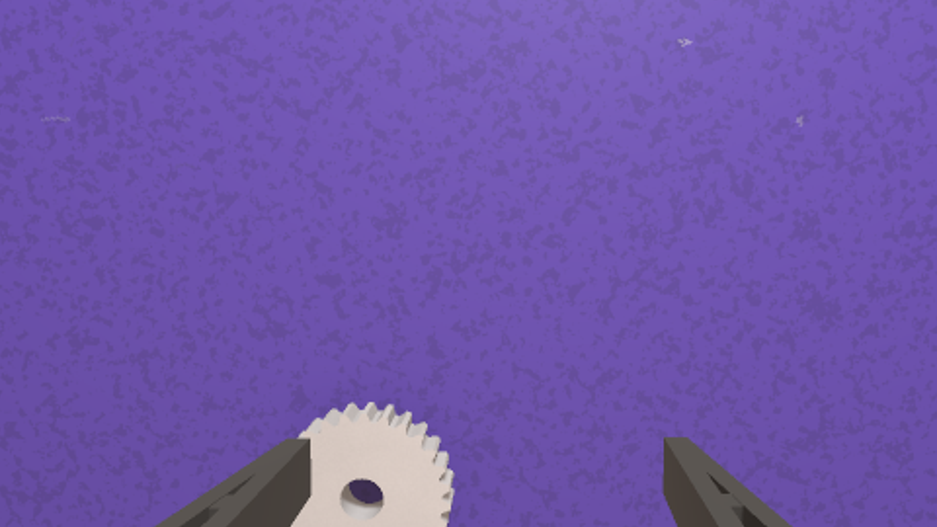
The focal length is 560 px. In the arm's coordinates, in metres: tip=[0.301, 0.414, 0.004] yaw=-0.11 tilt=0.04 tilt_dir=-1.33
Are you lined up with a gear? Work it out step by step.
Gear: pixel (381, 524)
Going straight down, the gripper lands at: (499, 344)
Offset right in the image ≈ -0.035 m
Offset up in the image ≈ -0.051 m
Image right, in the arm's axes = (cos(yaw), sin(yaw)) = (cos(-0.11), sin(-0.11)) = (0.994, -0.110)
Image up, in the arm's axes = (-sin(yaw), cos(yaw)) = (0.110, 0.994)
Move = offset right × image right + offset up × image up = -0.035 × (0.994, -0.110) + (-0.051) × (0.110, 0.994) = (-0.040, -0.047) m
New position = tip + move = (0.301, 0.414) + (-0.040, -0.047) = (0.261, 0.367) m
Length of the move = √((-0.040)² + (-0.047)²) = 0.062 m
Lined up (within 0.02 m)? 0.062 ≥ 0.02, so no
